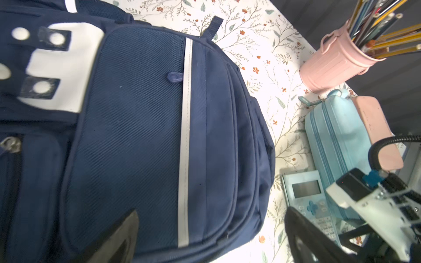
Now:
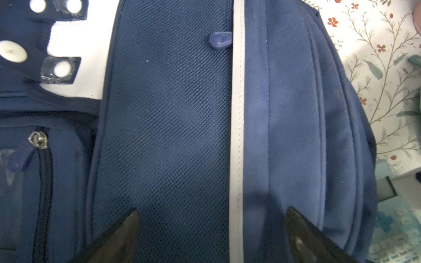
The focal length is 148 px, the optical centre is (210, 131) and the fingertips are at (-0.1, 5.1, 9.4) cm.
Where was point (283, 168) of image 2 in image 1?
[214, 158]
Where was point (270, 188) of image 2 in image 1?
[207, 172]
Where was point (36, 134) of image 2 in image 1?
[10, 139]
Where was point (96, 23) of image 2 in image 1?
[76, 55]
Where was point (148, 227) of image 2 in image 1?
[117, 203]
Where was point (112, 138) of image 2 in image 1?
[88, 141]
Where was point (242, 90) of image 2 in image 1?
[189, 110]
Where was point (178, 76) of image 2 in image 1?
[144, 98]
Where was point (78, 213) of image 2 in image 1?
[51, 199]
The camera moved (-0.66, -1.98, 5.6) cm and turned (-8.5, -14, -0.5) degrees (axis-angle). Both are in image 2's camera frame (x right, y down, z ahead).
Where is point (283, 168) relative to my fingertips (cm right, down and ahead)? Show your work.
Match in image 1: (214, 158)
Lens distortion: small
With the camera's turn undone = (214, 158) rotated by (8.5, 14, 0.5) degrees = (251, 136)
Disparity in x = 251 - 283 = -32 px
Pixels from centre = 251 - 210 = 41 px
Depth = (focal length * move right - pixels from centre * move ahead) / disparity = (148 * (-0.66) - 41 * 5.6) / (-32) = (-97.68 - 229.6) / (-32) = -327.28 / (-32) = 10.2 cm
Right of the camera ≈ 5.0 cm
Down from the camera ≈ 2.4 cm
Offset = (right, down, depth) - fingertips = (5.0, 2.4, 10.2) - (-0.1, 5.1, 9.4) = (5.1, -2.7, 0.8) cm
Between the fingers? no
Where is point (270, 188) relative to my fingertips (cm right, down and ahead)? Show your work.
Match in image 1: (207, 172)
Lens distortion: small
With the camera's turn undone = (207, 172) rotated by (8.5, 14, 0.5) degrees = (243, 150)
Disparity in y = 150 - 188 = -38 px
Pixels from centre = 150 - 131 = 19 px
Depth = (focal length * move down - pixels from centre * move ahead) / disparity = (148 * (-1.98) - 19 * 5.6) / (-38) = (-293.04 - 106.4) / (-38) = -399.44 / (-38) = 10.5 cm
Right of the camera ≈ 4.2 cm
Down from the camera ≈ 3.8 cm
Offset = (right, down, depth) - fingertips = (4.2, 3.8, 10.5) - (-0.1, 5.1, 9.4) = (4.3, -1.3, 1.1) cm
Between the fingers? no
